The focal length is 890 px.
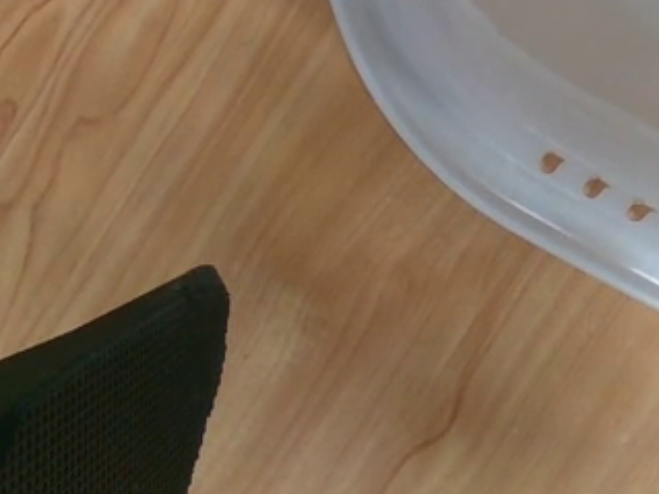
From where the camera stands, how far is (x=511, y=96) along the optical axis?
0.20 m

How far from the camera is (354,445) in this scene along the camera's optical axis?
221 mm

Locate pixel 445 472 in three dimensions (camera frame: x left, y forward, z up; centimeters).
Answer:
(-2.9, 21.8, -5.4)

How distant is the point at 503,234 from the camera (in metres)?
0.21

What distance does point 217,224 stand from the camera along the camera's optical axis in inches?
8.67

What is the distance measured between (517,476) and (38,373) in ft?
0.46

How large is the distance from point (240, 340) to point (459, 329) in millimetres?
52

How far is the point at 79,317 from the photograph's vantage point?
0.23 metres

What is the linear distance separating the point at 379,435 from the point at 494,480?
0.03 m

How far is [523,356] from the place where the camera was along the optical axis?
21.2 centimetres

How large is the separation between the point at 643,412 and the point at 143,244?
12.6cm

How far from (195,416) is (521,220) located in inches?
3.76

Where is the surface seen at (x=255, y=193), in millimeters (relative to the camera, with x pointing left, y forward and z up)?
(17, 218, 13)

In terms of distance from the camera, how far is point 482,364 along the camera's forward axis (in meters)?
0.21

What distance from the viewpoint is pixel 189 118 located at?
0.22 metres

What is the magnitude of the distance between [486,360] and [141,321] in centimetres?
11.0

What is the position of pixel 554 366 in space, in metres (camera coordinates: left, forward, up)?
(-0.054, 0.211, -0.029)

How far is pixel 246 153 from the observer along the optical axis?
0.713 ft
